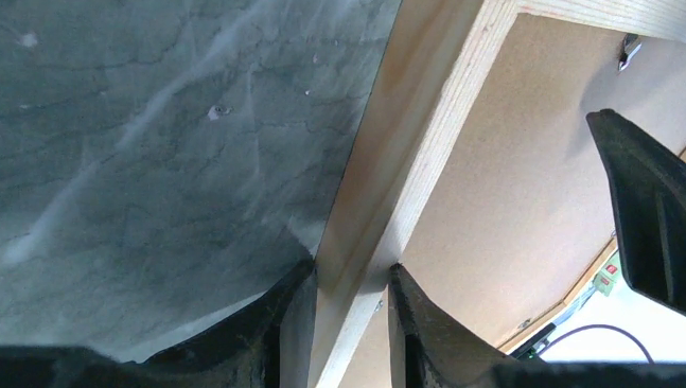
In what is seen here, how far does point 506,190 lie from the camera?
0.620ft

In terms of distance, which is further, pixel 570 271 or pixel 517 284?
pixel 570 271

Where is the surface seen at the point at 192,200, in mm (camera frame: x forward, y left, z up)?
(104, 33, -2)

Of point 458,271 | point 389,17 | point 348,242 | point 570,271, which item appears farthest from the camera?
point 570,271

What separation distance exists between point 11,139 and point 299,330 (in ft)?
0.225

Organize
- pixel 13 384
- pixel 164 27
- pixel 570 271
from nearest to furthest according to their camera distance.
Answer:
1. pixel 13 384
2. pixel 164 27
3. pixel 570 271

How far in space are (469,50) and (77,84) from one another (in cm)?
7.4

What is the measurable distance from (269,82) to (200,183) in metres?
0.027

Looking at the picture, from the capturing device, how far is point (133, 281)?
0.107 metres

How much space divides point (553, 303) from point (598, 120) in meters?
0.379

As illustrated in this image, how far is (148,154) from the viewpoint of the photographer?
9.0 centimetres

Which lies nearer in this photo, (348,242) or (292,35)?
(292,35)

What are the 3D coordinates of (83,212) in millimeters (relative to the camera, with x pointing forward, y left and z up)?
(89, 49, -4)

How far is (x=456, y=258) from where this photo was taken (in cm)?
20.2

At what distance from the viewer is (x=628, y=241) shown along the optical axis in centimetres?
18.3

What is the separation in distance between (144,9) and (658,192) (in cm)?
17.5

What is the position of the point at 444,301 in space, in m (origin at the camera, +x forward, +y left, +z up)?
(0.230, -0.052, -0.055)

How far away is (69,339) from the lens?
4.18 inches

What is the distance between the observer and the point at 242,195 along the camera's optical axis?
0.112 meters

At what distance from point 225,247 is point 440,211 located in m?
0.078

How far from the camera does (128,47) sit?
0.076 m

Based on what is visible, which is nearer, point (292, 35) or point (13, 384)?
point (13, 384)

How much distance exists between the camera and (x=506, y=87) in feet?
0.448
